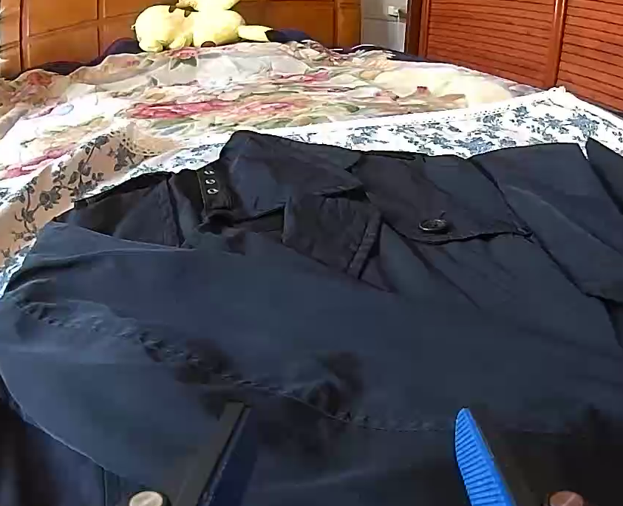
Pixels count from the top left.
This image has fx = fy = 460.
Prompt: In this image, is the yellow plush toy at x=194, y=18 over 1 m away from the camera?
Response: Yes.

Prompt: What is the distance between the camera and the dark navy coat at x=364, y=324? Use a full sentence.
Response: Relative to the camera, the dark navy coat at x=364, y=324 sits at a depth of 24.2 cm.

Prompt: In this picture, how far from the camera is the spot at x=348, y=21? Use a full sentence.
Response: In this image, the depth of the spot at x=348, y=21 is roughly 175.1 cm.

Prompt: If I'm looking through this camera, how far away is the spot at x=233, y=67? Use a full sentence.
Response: The distance between the lens and the spot at x=233, y=67 is 128.4 cm.

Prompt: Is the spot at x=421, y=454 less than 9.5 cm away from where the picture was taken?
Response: No.

